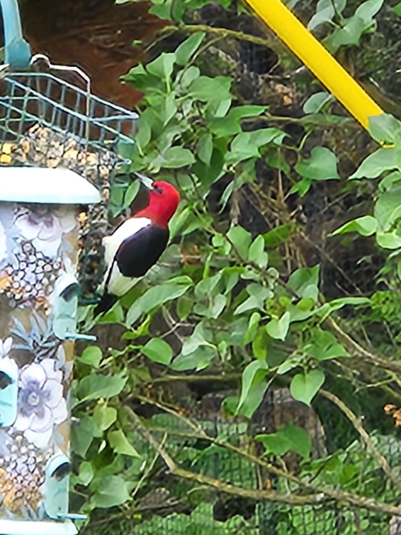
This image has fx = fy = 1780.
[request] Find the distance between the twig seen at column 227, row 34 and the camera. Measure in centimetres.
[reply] The twig seen at column 227, row 34 sits about 283.3 centimetres away.
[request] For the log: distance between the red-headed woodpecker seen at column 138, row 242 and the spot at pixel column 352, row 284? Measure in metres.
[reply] About 0.626 metres.
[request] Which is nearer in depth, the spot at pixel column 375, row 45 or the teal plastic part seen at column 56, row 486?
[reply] Closer: the teal plastic part seen at column 56, row 486
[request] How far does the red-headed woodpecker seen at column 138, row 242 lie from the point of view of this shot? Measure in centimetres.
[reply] 238.6 centimetres or so.
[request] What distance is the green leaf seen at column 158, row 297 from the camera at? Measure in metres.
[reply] I'd estimate 2.495 metres.
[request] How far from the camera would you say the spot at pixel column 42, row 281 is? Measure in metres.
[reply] It's roughly 2.179 metres from the lens.
